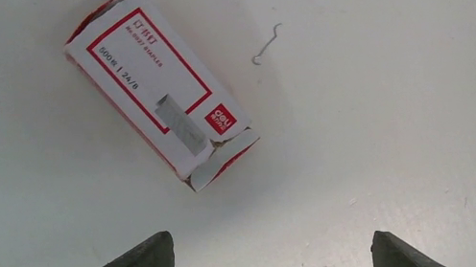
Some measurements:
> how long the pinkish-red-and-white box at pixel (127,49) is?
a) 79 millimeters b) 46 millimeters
a
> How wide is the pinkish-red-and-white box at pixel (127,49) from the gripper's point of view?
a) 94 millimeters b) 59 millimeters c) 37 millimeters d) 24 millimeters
c
